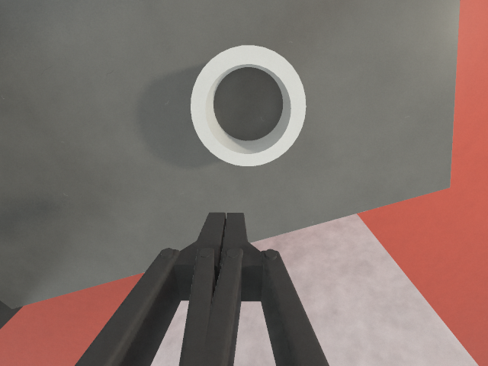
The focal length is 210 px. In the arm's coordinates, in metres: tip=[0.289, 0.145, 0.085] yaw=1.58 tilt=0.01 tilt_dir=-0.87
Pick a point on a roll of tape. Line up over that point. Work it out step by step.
Roll of tape: pixel (286, 122)
Going straight down, the gripper lands at: (236, 163)
Offset right in the picture ≈ 0.047 m
Offset up in the picture ≈ 0.039 m
Picture right, in the arm's axes = (cos(yaw), sin(yaw)) = (cos(1.58), sin(1.58)) = (-0.009, 1.000)
Picture up, in the arm's axes = (-sin(yaw), cos(yaw)) = (-1.000, -0.009)
Move = offset right · picture right + offset up · picture up = 0.047 · (-0.009, 1.000) + 0.039 · (-1.000, -0.009) = (-0.039, 0.047) m
Target = tip + move = (0.289, 0.145) + (-0.039, 0.047) = (0.250, 0.192) m
Distance to move = √((-0.039)² + 0.047²) = 0.061 m
Lined up before the move (within 0.02 m)? 0.061 ≥ 0.02, so no
